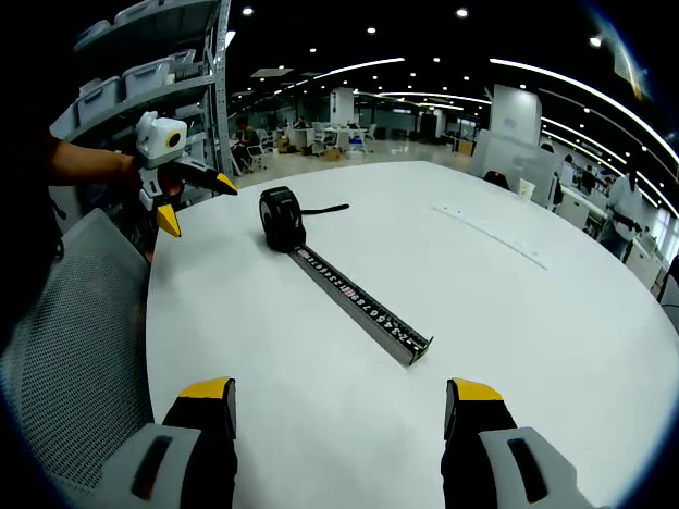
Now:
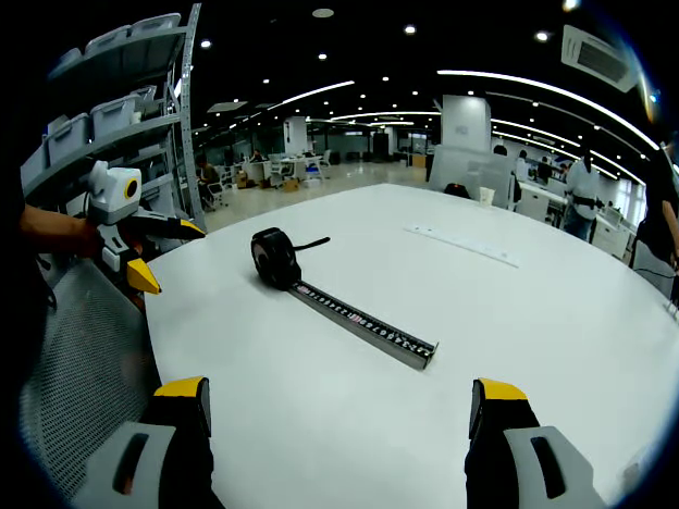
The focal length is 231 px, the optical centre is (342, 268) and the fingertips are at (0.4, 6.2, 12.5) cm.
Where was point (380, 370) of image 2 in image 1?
[366, 355]
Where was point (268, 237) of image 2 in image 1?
[274, 195]
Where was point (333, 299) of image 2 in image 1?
[331, 268]
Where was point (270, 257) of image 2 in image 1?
[274, 216]
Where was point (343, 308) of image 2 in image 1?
[338, 278]
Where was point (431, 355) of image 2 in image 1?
[421, 350]
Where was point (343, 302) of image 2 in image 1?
[339, 272]
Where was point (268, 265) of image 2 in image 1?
[271, 225]
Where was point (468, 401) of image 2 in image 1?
[443, 401]
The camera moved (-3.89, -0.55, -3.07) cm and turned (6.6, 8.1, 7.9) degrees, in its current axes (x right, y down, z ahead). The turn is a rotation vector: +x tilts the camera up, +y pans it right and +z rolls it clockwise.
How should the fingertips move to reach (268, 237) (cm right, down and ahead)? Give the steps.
Match in image 1: (274, 195)
Lens distortion: small
Without the rotation = (274, 195) rotated by (-6.6, -8.1, -7.9) degrees = (231, 233)
Disparity in x = 231 - 268 = -37 px
Pixels from centre = 231 - 342 = -111 px
Depth = (focal length * move right - pixels from centre * move ahead) / disparity = (231 * (-3.89) - (-111) * (-3.07)) / (-37) = (-898.59 - 340.77) / (-37) = -1239.36 / (-37) = 33.5 cm
Right of the camera ≈ -11.2 cm
Down from the camera ≈ -4.7 cm
From the fingertips = (right, down, depth) - fingertips = (-11.2, -4.7, 33.5) - (0.4, 6.2, 12.5) = (-11.6, -10.9, 21.0) cm
Would the fingertips close on that exact spot? no
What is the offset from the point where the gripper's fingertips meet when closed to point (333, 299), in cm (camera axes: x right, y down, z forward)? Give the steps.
Match in image 1: (331, 268)
Lens distortion: small
Without the rotation = (331, 268) rotated by (-6.6, -8.1, -7.9) degrees = (300, 299)
Disparity in x = 300 - 333 = -33 px
Pixels from centre = 300 - 342 = -42 px
Depth = (focal length * move right - pixels from centre * move ahead) / disparity = (231 * (-3.89) - (-42) * (-3.07)) / (-33) = (-898.59 - 128.94) / (-33) = -1027.53 / (-33) = 31.1 cm
Right of the camera = (x - centre x) * depth / focal length = (333 - 342) * 31.1 / 231 = -1.2 cm
Down from the camera = (y - centre y) * depth / focal length = (299 - 268) * 31.1 / 231 = 4.2 cm
From the fingertips = (right, down, depth) - fingertips = (-1.2, 4.2, 31.1) - (0.4, 6.2, 12.5) = (-1.6, -2.0, 18.6) cm
Would the fingertips close on that exact spot? no
